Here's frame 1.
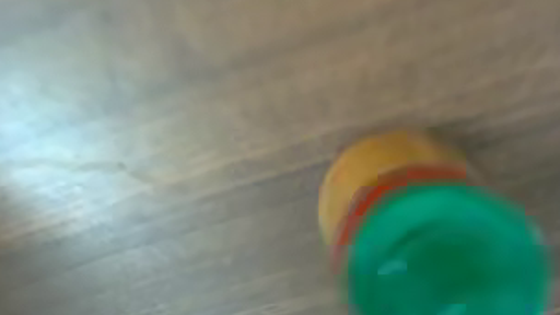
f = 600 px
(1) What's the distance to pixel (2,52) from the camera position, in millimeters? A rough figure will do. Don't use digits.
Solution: two hundred ninety-seven millimetres
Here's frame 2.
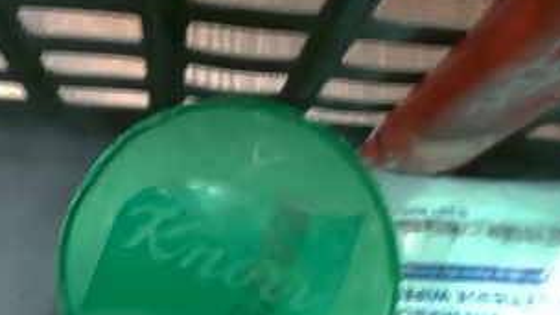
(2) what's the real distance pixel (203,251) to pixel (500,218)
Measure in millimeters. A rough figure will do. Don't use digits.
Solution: one hundred eight millimetres
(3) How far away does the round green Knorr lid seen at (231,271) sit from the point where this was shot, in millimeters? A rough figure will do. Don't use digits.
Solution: one hundred ten millimetres
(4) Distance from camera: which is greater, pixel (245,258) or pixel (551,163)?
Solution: pixel (551,163)
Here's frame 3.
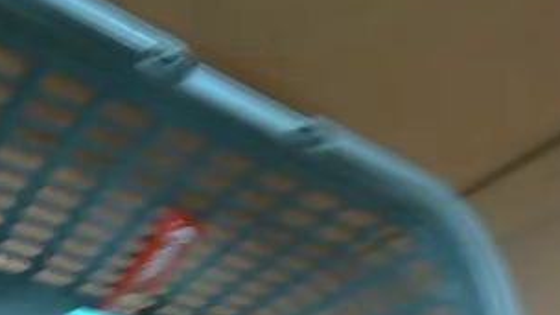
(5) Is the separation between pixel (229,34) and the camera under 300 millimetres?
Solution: no
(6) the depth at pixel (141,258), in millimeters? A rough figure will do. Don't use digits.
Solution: four hundred twenty-eight millimetres
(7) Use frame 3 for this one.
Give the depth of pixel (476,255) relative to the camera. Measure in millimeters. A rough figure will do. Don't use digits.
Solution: four hundred fifteen millimetres
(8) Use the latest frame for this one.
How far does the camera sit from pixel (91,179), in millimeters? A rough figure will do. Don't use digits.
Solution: three hundred sixty-two millimetres
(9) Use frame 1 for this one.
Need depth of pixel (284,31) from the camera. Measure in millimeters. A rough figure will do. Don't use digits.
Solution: two hundred seventy-nine millimetres
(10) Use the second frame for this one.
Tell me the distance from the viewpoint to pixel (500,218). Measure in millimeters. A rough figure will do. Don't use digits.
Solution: one hundred eighty-three millimetres
